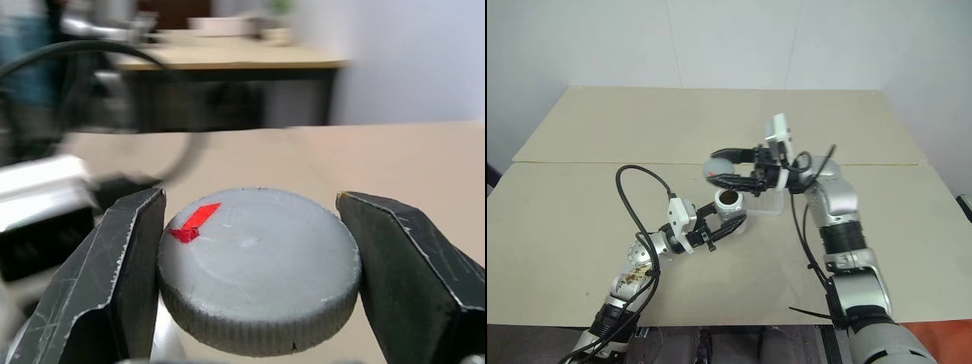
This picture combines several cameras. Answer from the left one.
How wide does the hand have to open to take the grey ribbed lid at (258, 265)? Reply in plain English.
The grey ribbed lid at (258, 265) has a width of 4.2cm.

